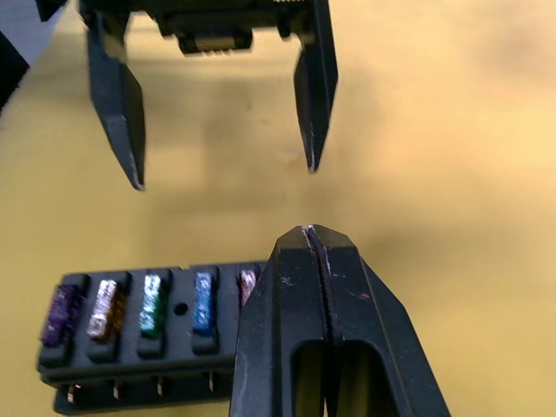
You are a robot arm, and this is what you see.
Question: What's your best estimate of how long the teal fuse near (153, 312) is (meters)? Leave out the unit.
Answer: 0.021

